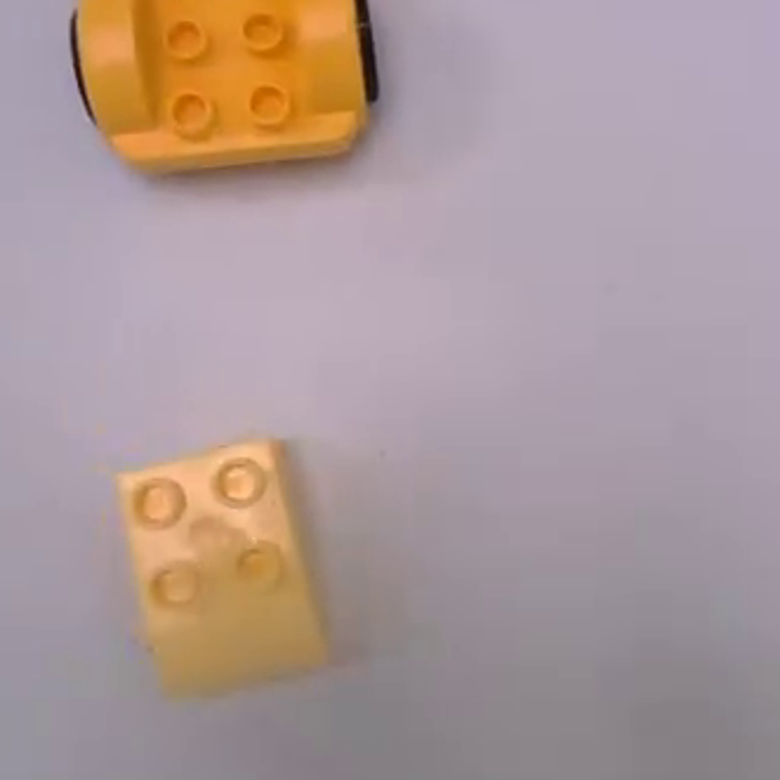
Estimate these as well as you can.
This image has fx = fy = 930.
1. Let's figure out how wide the small yellow block at <222, 573> is. Use cm.
Around 3.1cm
2. The small yellow block at <222, 573> — real length in cm?
Around 4.5cm
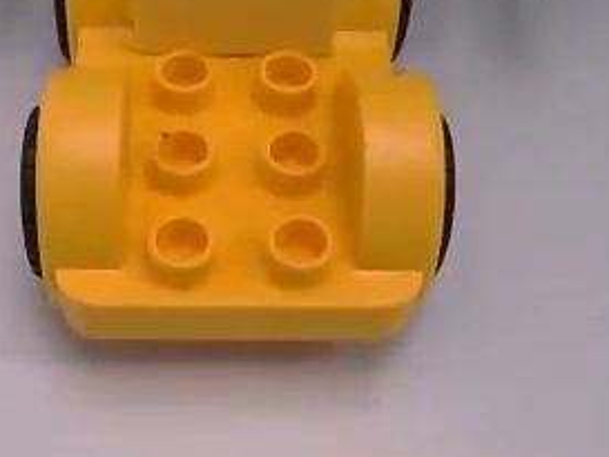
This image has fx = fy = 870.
3. Let's figure out how wide the yellow block at <226, 197> is. Use cm.
Around 5.5cm
